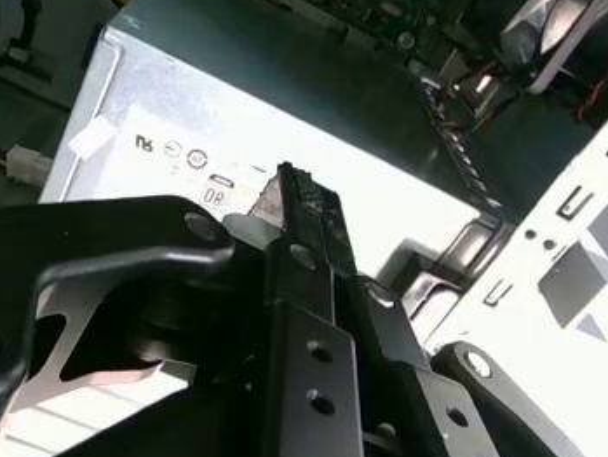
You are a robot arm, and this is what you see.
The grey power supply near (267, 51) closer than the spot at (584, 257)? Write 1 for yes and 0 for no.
1

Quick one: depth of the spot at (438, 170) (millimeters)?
242 millimeters

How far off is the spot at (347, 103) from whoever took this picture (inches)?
10.1 inches

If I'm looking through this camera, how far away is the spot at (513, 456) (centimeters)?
10.5 centimeters

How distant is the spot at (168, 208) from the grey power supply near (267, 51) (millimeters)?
159 millimeters

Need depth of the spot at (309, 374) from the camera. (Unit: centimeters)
8.8 centimeters

